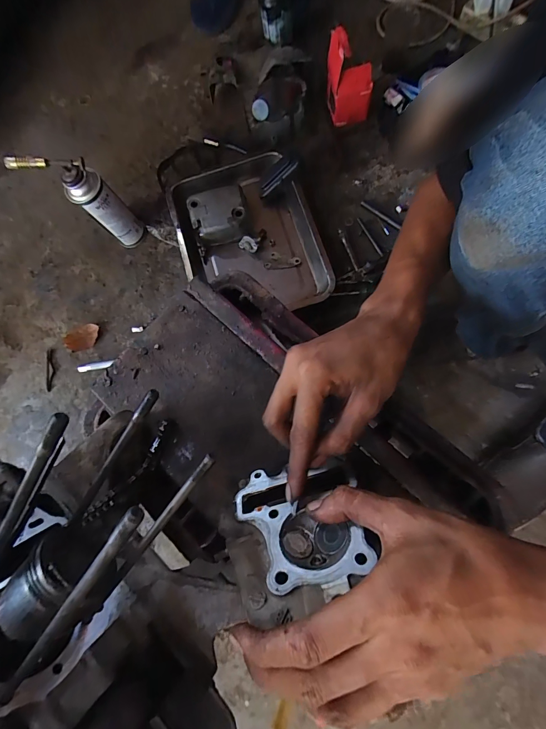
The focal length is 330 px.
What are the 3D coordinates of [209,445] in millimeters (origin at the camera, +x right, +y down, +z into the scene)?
(-66, 83, 344)

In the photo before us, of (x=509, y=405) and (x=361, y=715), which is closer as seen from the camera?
(x=361, y=715)

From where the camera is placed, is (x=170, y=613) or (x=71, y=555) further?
(x=170, y=613)

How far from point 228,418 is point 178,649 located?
7.36 inches

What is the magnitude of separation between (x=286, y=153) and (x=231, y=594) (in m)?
0.71

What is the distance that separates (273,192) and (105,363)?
484 millimetres

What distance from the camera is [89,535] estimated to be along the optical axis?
215mm

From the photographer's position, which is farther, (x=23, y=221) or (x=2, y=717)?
(x=23, y=221)

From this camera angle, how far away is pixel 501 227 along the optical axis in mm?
204

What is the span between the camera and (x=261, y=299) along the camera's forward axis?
0.39 meters

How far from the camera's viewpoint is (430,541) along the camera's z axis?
0.642 feet

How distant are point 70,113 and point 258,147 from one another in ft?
1.66

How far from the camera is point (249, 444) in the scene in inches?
13.38

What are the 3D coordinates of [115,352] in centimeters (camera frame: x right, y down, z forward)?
(-33.1, -2.5, 70.2)

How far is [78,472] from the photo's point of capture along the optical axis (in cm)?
30.6

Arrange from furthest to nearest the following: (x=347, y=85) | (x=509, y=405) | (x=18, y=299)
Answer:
(x=18, y=299) → (x=347, y=85) → (x=509, y=405)

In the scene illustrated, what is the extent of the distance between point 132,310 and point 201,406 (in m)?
0.46

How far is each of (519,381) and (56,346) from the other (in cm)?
91.0

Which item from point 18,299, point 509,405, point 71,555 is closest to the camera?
point 71,555

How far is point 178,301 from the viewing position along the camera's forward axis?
37.6 centimetres

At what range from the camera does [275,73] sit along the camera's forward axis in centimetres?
66.8

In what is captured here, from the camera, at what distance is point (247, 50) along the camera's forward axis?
705mm

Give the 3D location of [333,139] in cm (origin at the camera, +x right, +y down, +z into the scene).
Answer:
(13.1, -48.7, 72.2)
